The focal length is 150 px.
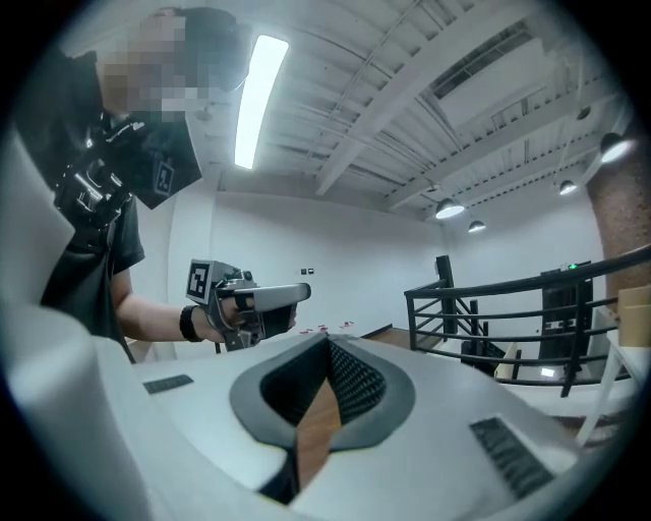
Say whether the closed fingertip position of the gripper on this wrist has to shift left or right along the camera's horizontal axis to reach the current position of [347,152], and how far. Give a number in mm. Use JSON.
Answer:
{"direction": "right", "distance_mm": 270}

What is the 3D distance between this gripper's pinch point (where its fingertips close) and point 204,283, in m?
0.205

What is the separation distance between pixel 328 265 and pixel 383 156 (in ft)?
6.691

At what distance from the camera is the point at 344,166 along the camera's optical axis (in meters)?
1.952

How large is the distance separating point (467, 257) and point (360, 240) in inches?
172.07

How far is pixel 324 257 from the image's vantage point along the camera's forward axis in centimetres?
253.5

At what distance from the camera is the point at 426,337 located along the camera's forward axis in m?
1.410

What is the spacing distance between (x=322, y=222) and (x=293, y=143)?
1317mm

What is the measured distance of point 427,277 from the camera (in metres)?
3.724

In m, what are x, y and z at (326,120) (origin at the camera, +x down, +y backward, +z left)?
(-1.639, -1.476, 0.007)

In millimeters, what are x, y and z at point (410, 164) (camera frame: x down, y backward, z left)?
(-1687, -2328, -1522)

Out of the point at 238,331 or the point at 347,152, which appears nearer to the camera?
the point at 238,331

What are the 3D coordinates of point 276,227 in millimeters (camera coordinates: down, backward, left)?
(-457, -2262, 773)

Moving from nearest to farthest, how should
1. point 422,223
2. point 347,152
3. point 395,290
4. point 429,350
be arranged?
point 429,350, point 347,152, point 395,290, point 422,223

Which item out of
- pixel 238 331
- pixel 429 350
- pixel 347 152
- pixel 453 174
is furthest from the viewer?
pixel 453 174

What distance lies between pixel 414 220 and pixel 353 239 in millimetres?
2330

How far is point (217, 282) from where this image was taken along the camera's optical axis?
0.213m

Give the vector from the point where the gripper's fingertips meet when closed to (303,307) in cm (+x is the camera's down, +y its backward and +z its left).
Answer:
(71.2, -212.9, 33.9)

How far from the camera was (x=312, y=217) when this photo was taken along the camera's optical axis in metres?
2.559

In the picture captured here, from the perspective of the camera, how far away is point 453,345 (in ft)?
5.094

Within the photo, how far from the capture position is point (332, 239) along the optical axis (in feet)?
8.694

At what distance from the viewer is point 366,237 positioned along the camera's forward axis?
2996 mm

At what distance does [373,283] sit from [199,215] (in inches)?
120.79

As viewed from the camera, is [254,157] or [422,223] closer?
[254,157]

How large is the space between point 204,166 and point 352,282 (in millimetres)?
2995

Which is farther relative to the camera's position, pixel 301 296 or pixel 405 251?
pixel 405 251

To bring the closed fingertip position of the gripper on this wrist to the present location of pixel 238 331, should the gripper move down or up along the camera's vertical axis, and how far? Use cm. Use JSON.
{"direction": "down", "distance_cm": 5.5}
